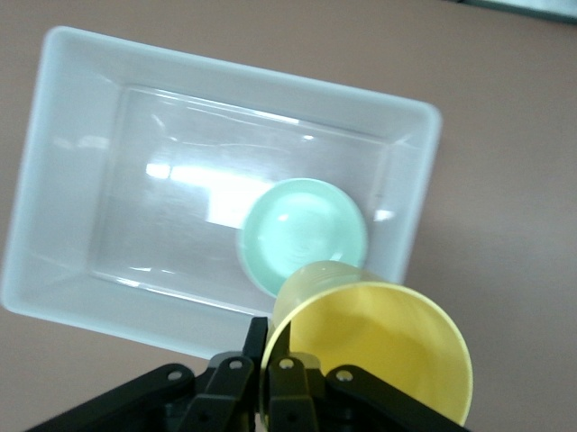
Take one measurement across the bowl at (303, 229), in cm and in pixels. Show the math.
True size ≈ 13.8 cm
Edge pixels: (238, 252), (359, 210)
Size in pixels = √((359 - 238)² + (252 - 210)²) = 128 px
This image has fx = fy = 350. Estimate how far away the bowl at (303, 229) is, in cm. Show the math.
Depth = focal length · true size / size in pixels = 350 · 13.8 / 128 = 37.7 cm
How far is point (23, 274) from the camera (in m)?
0.30
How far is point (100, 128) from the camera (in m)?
0.36
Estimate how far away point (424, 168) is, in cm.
27.3
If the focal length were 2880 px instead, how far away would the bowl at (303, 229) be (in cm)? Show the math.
Depth = focal length · true size / size in pixels = 2880 · 13.8 / 128 = 310.5 cm
